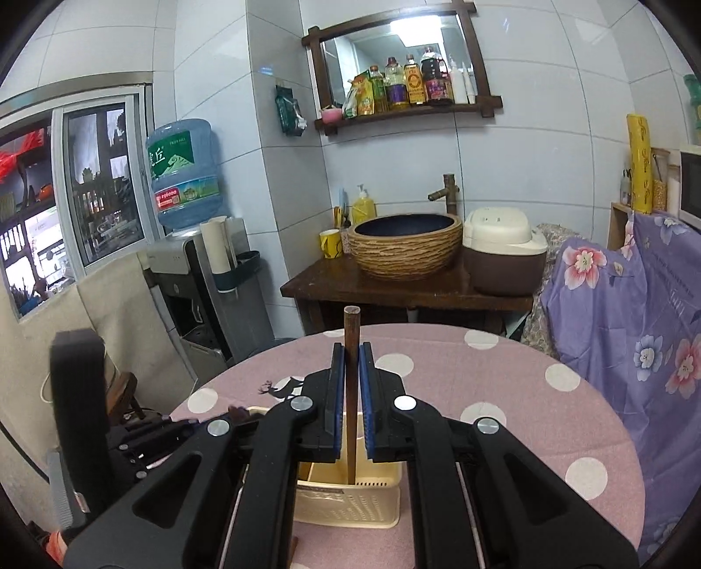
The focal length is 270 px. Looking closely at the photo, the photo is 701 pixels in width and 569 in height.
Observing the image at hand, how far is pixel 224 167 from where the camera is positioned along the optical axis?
865mm

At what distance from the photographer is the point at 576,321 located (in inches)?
19.08

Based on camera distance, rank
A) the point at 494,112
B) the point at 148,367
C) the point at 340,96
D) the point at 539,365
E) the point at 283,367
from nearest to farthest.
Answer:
the point at 539,365, the point at 283,367, the point at 494,112, the point at 148,367, the point at 340,96

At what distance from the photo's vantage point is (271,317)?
3.575 feet

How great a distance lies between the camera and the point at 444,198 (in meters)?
0.994

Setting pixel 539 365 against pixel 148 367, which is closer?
pixel 539 365

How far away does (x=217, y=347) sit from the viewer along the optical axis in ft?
2.885

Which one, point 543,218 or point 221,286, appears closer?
point 221,286

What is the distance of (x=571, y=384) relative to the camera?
310 millimetres

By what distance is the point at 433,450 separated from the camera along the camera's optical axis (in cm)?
5.7

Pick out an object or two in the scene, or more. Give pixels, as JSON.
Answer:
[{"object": "chopstick", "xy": [352, 394]}]

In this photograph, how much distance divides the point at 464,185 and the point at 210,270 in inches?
38.46

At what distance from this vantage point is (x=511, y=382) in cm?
36.2

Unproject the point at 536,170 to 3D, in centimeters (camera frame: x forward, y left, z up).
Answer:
(78.8, -71.4, 43.3)

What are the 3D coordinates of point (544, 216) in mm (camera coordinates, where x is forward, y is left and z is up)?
(848, -772, 262)

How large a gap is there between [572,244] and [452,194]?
47.9 centimetres

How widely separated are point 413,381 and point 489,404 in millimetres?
135

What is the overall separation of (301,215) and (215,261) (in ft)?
1.266
